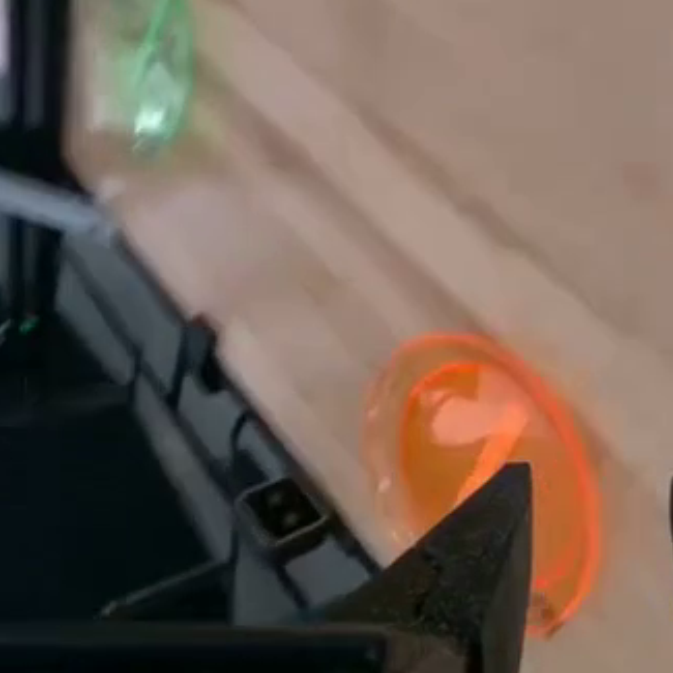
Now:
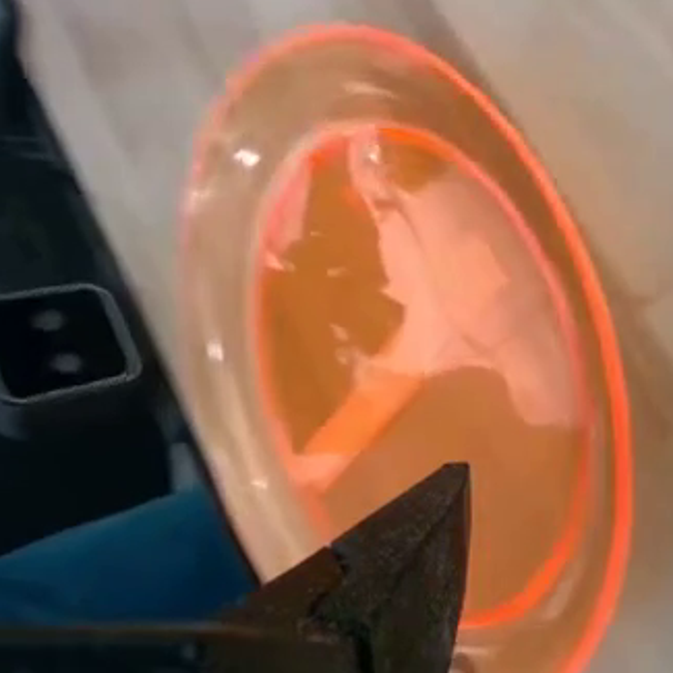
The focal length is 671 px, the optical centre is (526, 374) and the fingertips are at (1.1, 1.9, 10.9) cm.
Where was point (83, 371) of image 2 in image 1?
[300, 522]
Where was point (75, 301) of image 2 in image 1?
[283, 485]
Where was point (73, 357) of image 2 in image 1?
[293, 515]
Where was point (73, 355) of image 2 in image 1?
[293, 513]
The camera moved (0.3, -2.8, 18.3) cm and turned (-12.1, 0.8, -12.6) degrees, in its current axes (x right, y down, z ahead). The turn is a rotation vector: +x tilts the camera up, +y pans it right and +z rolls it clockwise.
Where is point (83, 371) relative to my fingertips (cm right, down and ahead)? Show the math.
Same point in image 1: (300, 522)
Lens distortion: small
Corrected for the turn = (300, 522) rotated by (12.1, -0.8, 12.6) degrees = (282, 327)
Parallax in x = 282 - 83 = 199 px
Pixels from centre = 282 - 526 = -244 px
Depth = (focal length * move right - pixels from centre * move ahead) / parallax = (671 * 0.3 - (-244) * 18.3) / 199 = (201.3 - (-4465.2)) / 199 = 4666.5 / 199 = 23.4 cm
Right of the camera ~ -15.6 cm
Down from the camera ~ -0.1 cm
From the fingertips = (right, down, depth) - fingertips = (-15.6, -0.1, 23.4) - (1.1, 1.9, 10.9) = (-16.7, -2.0, 12.5) cm
Would closing now pinch that exact spot? no
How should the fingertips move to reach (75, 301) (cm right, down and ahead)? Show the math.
Same point in image 1: (283, 485)
Lens distortion: small
Corrected for the turn = (283, 485) rotated by (12.1, -0.8, 12.6) degrees = (271, 287)
Parallax in x = 271 - 75 = 196 px
Pixels from centre = 271 - 526 = -255 px
Depth = (focal length * move right - pixels from centre * move ahead) / parallax = (671 * 0.3 - (-255) * 18.3) / 196 = (201.3 - (-4666.5)) / 196 = 4867.8 / 196 = 24.8 cm
Right of the camera ~ -16.9 cm
Down from the camera ~ -2.7 cm
From the fingertips = (right, down, depth) - fingertips = (-16.9, -2.7, 24.8) - (1.1, 1.9, 10.9) = (-18.0, -4.6, 13.9) cm
Would closing now pinch that exact spot? no
